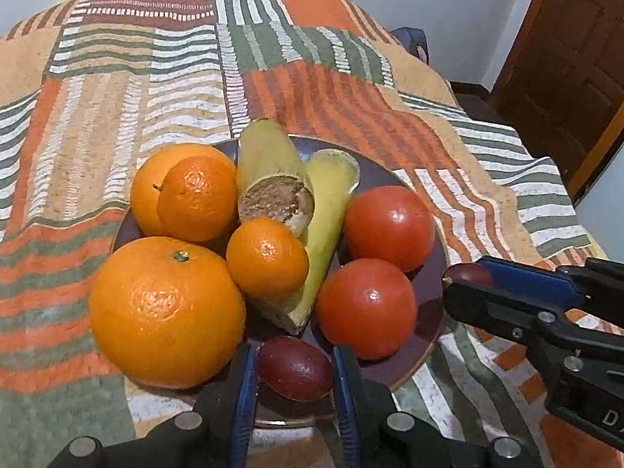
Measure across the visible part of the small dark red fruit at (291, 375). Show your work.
True size ~ 2.1 cm
Opposite edges: (281, 397), (308, 343)
Size in the image = sqrt((308 - 281)**2 + (397 - 343)**2) = 60 px
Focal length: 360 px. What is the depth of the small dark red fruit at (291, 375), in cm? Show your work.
Depth = focal length * true size / size in the image = 360 * 2.1 / 60 = 12.6 cm
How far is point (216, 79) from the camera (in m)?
0.311
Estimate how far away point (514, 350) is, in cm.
18.0
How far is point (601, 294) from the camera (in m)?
0.126
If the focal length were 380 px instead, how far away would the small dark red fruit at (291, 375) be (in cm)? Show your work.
Depth = focal length * true size / size in the image = 380 * 2.1 / 60 = 13.3 cm
